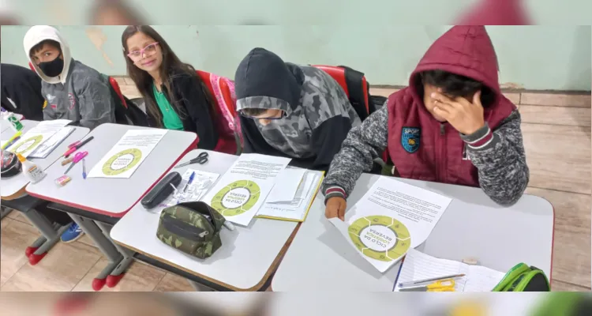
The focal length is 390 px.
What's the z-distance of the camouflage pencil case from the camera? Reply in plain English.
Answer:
Its depth is about 107.6 cm.
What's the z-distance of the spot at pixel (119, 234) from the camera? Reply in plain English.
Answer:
Its depth is about 125.3 cm.
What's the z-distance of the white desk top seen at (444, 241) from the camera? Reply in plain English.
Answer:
Its depth is about 101.2 cm.
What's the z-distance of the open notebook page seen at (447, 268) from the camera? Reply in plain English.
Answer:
Its depth is about 94.5 cm.
